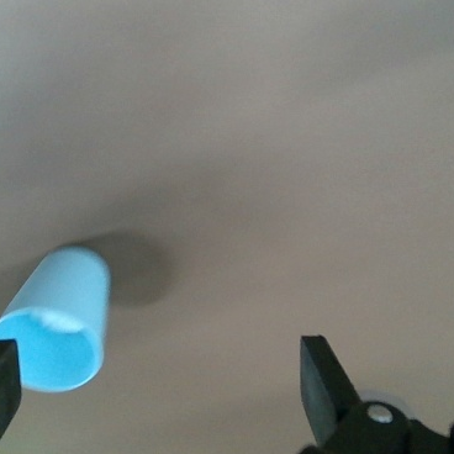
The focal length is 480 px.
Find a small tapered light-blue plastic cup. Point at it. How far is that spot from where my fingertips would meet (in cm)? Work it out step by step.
Where the fingertips would meet: at (162, 343), depth ≈ 16.4 cm
Small tapered light-blue plastic cup: at (74, 321), depth ≈ 30.1 cm
Forward = object depth − fingertip depth = 30.1 − 16.4 = 13.7 cm
Right of the fingertips ≈ -6.5 cm
Down from the fingertips ≈ 3.6 cm
Straight-line distance = √(forward² + right² + down²) = √(13.7² + (-6.5)² + 3.6²) = 15.6 cm
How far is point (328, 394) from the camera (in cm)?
11.7
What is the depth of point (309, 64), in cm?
31.4
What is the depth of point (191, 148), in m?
0.346
